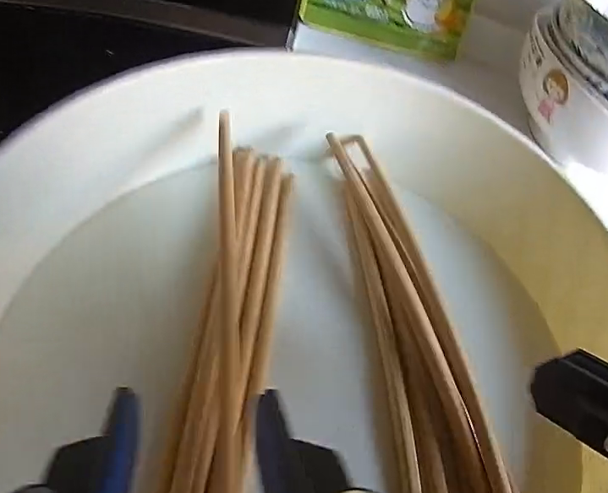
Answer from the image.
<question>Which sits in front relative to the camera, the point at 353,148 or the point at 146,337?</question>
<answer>the point at 146,337</answer>
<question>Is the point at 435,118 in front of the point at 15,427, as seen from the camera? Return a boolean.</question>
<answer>false</answer>
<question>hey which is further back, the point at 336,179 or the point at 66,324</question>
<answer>the point at 336,179</answer>
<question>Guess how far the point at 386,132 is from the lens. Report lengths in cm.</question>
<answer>23.7 cm</answer>
